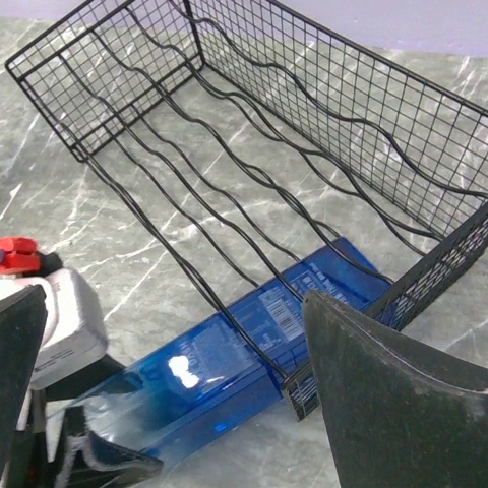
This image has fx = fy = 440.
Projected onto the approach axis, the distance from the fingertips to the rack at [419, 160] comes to 24 centimeters.
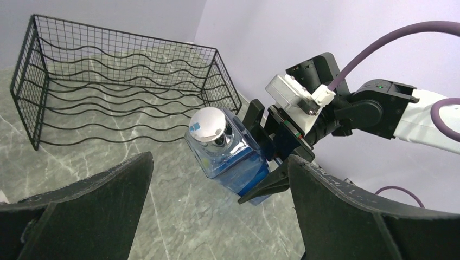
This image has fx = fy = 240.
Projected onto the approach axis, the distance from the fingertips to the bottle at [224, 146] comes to 5 centimeters.
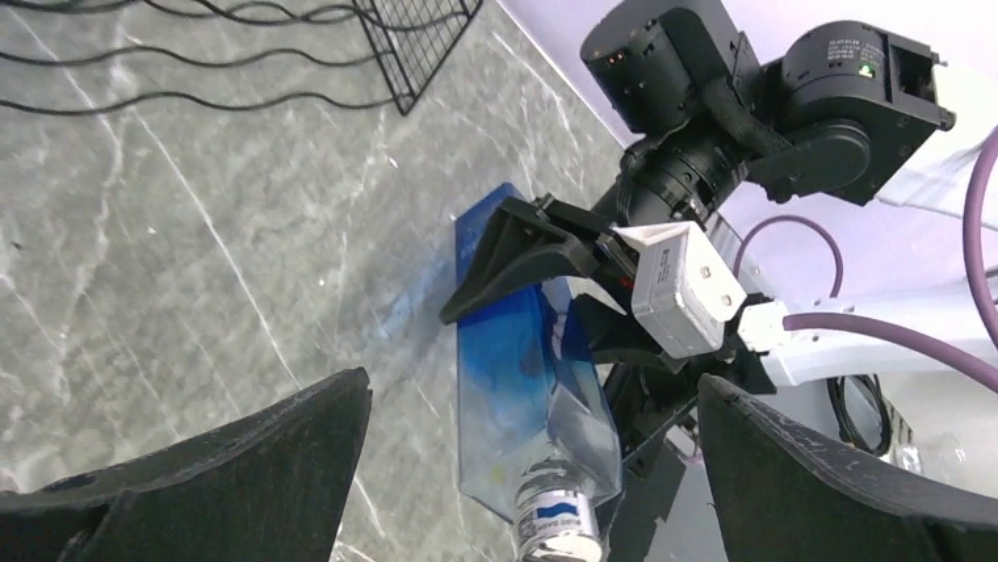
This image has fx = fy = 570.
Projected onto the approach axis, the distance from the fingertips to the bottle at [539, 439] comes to 4 centimeters.
